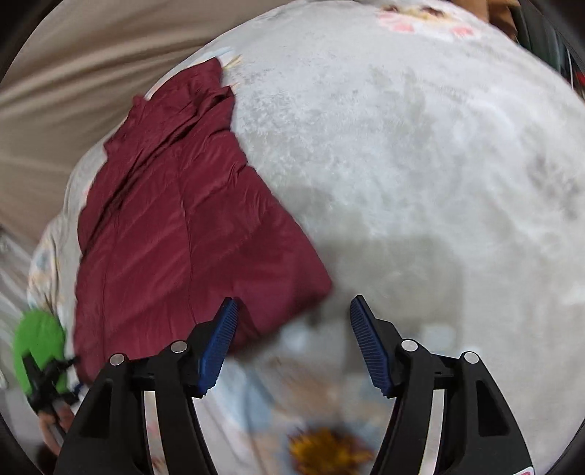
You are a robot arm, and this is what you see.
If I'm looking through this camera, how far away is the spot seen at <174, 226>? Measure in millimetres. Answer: 185 millimeters
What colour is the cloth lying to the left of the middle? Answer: It is a dark red, like maroon or burgundy.
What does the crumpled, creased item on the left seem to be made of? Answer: It seems to be made of soft woven fabric.
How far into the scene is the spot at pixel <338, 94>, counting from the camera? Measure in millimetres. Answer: 186 millimeters
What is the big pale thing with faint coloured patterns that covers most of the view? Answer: It looks like a pale sheet or cover spread over a flat surface, perhaps a bed.
